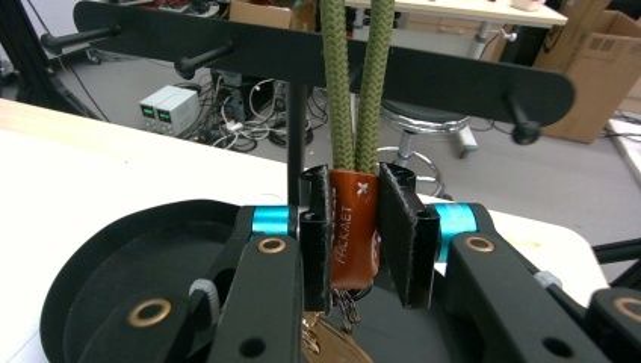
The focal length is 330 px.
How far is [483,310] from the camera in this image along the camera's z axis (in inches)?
2.15

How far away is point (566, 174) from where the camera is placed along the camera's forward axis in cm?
149.6

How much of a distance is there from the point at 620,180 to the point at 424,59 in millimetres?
1900

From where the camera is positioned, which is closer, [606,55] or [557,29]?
[606,55]

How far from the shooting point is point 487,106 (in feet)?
0.472

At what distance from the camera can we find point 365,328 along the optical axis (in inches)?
9.56

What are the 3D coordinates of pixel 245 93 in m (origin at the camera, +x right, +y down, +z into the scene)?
(-0.354, -0.420, 1.566)

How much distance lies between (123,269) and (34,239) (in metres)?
0.093

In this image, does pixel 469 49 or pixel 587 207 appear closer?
pixel 587 207

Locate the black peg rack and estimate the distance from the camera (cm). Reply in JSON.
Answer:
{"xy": [250, 53], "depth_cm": 15.9}

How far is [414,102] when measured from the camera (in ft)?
0.498

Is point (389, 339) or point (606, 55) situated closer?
point (389, 339)

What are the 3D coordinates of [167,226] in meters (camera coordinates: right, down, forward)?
(-0.137, 0.040, 0.293)

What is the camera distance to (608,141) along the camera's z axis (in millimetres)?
1759

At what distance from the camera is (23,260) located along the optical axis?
10.41 inches

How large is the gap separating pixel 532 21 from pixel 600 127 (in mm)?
1011

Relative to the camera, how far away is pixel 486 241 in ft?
0.223

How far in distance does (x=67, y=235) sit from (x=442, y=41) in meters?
1.808
